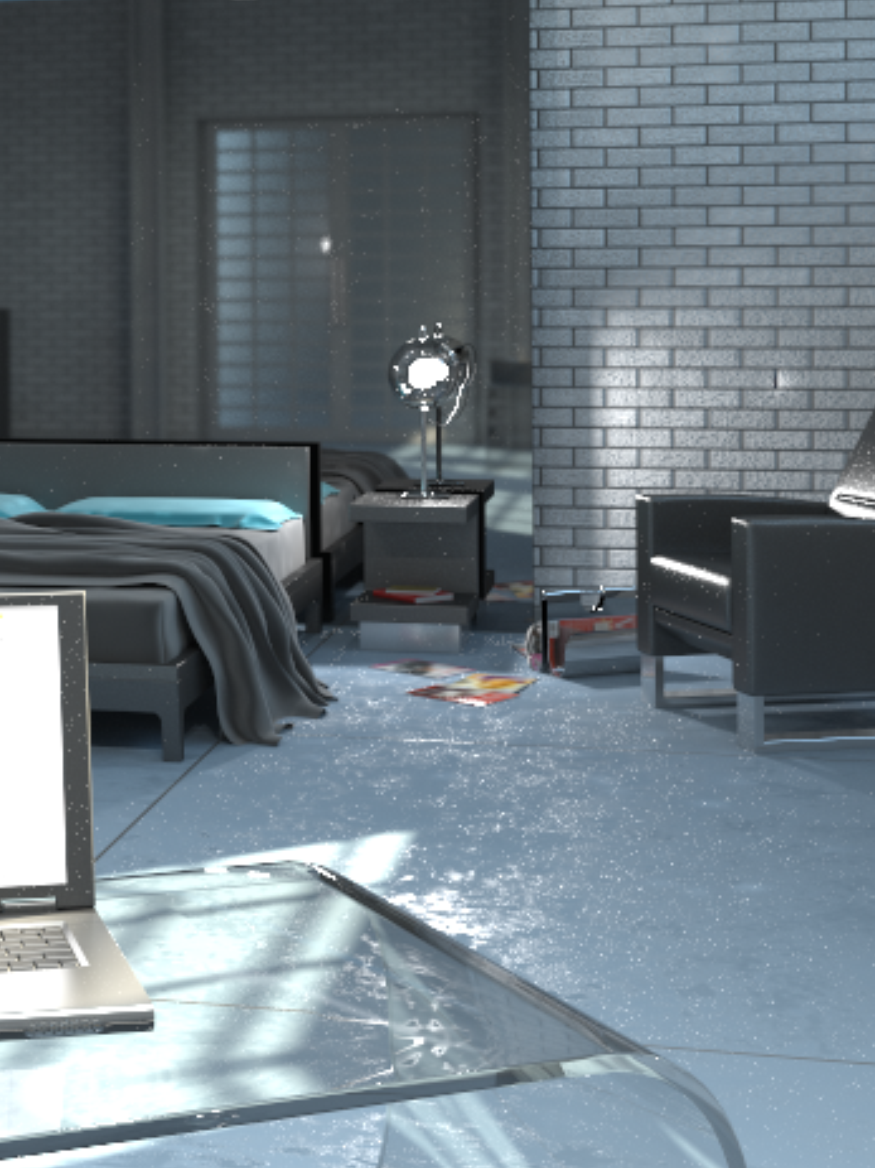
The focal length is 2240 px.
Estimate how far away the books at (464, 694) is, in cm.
680.3
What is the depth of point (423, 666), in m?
7.255
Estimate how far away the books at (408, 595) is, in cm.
775.2
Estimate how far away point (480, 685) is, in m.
6.964
